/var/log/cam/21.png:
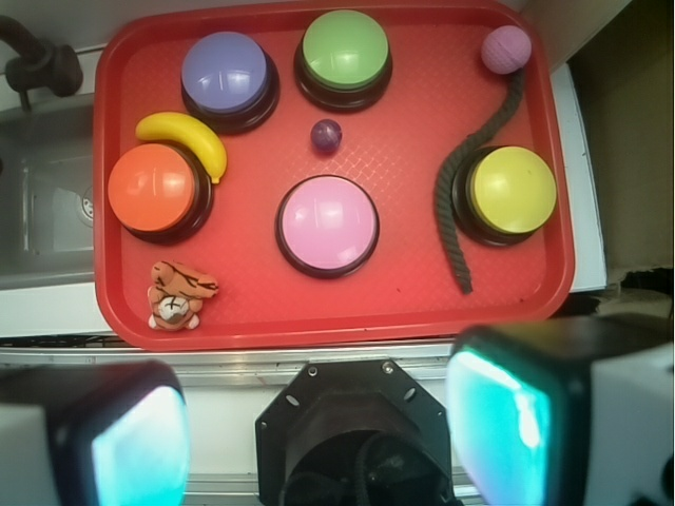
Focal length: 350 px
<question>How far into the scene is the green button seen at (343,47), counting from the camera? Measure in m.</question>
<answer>0.28m</answer>
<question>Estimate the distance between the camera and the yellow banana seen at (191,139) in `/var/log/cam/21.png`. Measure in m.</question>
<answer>0.29m</answer>
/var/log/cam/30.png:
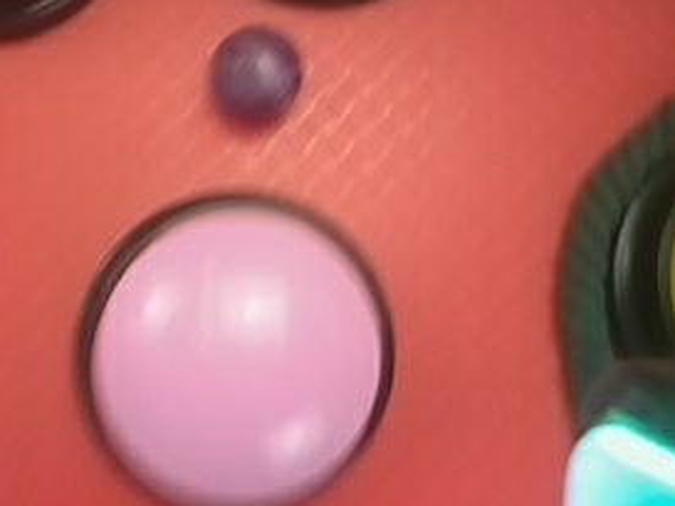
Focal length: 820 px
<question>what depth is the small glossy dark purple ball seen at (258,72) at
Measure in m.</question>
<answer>0.22m</answer>
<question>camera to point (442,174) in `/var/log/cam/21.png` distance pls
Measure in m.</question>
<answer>0.30m</answer>
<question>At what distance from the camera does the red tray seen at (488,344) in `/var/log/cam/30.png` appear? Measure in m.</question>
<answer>0.24m</answer>
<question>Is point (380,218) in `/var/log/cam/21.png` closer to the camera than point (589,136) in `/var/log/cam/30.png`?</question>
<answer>no</answer>
